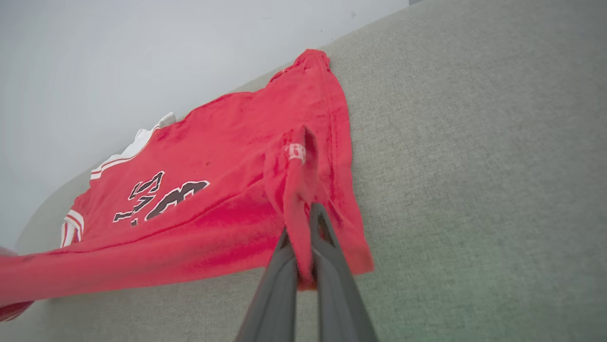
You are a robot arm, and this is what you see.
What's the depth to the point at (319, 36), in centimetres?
47.4
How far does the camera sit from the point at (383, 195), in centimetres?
16.2
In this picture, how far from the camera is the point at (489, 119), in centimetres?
16.0
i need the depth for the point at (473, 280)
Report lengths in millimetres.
119
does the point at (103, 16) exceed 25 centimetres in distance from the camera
Yes
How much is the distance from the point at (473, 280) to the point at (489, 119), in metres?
0.109
